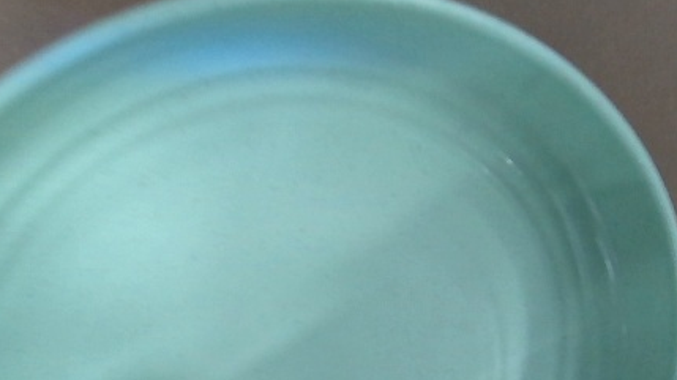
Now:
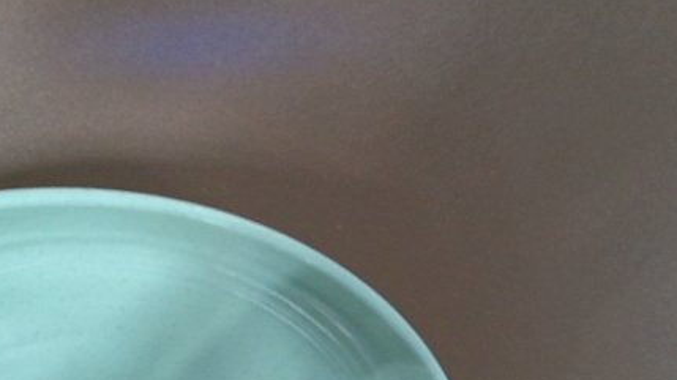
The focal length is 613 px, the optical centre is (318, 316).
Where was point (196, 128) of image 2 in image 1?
[528, 19]
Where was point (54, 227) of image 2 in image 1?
[416, 64]
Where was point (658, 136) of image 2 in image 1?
out of view
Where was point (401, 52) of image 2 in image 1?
out of view
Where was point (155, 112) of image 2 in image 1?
out of view
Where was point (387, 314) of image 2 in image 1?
[669, 239]
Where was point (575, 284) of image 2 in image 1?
out of view
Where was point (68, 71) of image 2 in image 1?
out of view
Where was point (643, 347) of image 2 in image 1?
out of view
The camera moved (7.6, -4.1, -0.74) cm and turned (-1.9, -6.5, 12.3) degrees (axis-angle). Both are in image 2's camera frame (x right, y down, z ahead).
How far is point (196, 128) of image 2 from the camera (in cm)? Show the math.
Match in image 1: (528, 19)
Lens distortion: small
Corrected for the turn = (528, 19) rotated by (1.9, 6.5, -12.3) degrees = (537, -68)
Disparity in x = 537 - 196 = 341 px
Pixels from centre = 537 - 318 = 219 px
Depth = (focal length · move right - pixels from centre · move ahead) / disparity = (613 · 7.6 - 219 · (-0.74)) / 341 = (4658.8 - (-162.06)) / 341 = 4820.86 / 341 = 14.1 cm
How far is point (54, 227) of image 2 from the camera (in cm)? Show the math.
Match in image 1: (416, 64)
Lens distortion: small
Corrected for the turn = (416, 64) rotated by (1.9, 6.5, -12.3) degrees = (430, 11)
Disparity in x = 430 - 54 = 376 px
Pixels from centre = 430 - 318 = 112 px
Depth = (focal length · move right - pixels from centre · move ahead) / disparity = (613 · 7.6 - 112 · (-0.74)) / 376 = (4658.8 - (-82.88)) / 376 = 4741.68 / 376 = 12.6 cm
